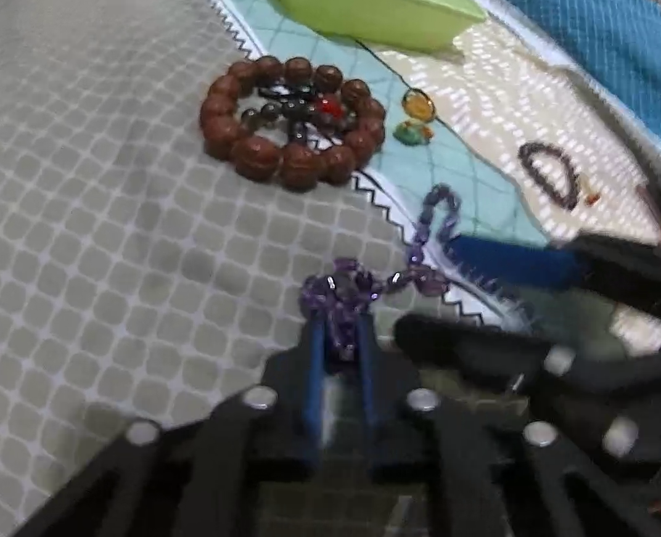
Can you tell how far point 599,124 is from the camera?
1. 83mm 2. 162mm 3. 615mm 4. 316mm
4. 316mm

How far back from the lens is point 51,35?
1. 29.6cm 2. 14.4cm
2. 14.4cm

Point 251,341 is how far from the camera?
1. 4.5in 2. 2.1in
1. 4.5in

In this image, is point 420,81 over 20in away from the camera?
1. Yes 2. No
2. No

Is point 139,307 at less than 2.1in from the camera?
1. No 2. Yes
1. No

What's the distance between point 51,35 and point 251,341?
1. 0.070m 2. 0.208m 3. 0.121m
2. 0.208m

